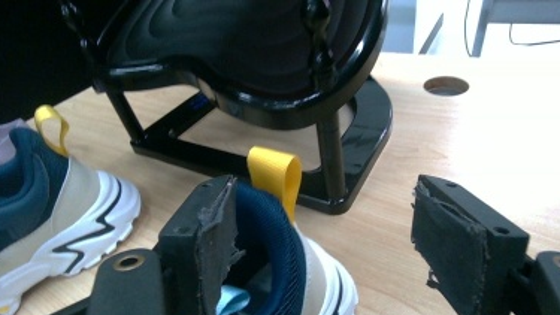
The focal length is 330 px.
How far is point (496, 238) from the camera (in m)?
0.07
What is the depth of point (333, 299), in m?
0.17
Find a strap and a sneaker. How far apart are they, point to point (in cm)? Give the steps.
Strap: pixel (274, 164), depth ≈ 13.6 cm
Sneaker: pixel (60, 208), depth ≈ 23.1 cm
Difference across the image ≈ 16.2 cm
Depth difference = 23.1 - 13.6 = 9.5 cm
Total distance = √(difference across the image² + depth difference²) = √(16.2² + 9.5²) = 18.8 cm
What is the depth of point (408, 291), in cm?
20.3
